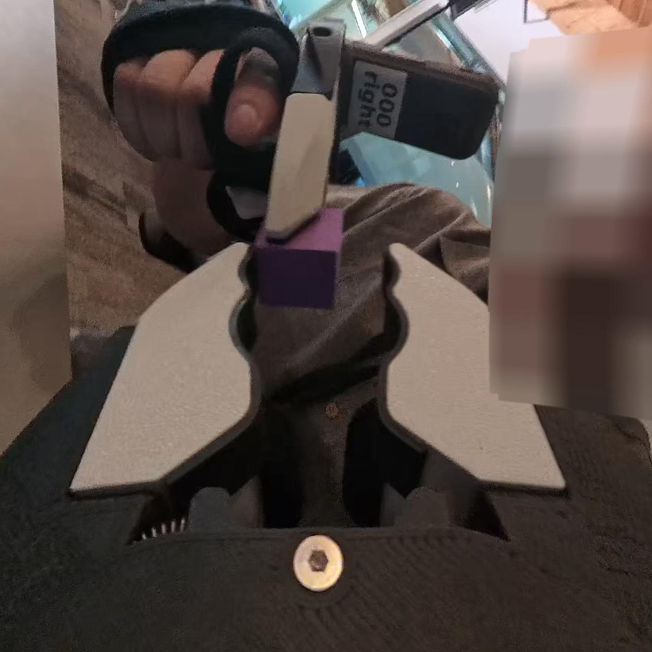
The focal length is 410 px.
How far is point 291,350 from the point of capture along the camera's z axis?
0.40m

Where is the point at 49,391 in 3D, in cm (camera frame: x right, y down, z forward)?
(-17.1, 3.9, 26.0)

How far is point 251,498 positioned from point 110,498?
1.001 feet

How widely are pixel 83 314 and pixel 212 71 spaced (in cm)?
130.3

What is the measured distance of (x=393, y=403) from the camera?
76 mm

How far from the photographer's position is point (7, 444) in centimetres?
22.8

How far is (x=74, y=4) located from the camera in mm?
1929

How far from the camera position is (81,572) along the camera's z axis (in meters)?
0.06

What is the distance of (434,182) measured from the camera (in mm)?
3894

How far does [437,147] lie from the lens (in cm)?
22.5

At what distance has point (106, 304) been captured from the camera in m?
1.36

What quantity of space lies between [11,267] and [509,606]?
32.5 centimetres

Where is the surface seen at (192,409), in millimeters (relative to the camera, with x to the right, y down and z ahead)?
(-24, 14, 75)

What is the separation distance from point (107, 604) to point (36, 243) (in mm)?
320

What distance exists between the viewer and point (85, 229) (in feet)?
4.61

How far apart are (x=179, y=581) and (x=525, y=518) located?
0.05 metres

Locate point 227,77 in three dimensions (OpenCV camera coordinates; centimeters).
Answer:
(-3.8, -9.6, 14.8)
